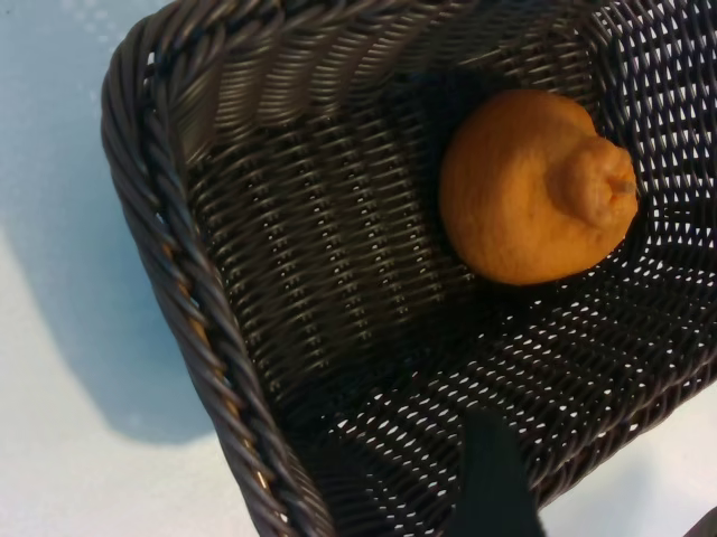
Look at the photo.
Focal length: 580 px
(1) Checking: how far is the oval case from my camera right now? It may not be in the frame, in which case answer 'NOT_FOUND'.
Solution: NOT_FOUND
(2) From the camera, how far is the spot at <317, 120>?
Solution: 17.7 centimeters
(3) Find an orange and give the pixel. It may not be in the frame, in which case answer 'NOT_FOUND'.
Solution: <537, 186>
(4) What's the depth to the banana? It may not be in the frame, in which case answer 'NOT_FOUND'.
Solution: NOT_FOUND
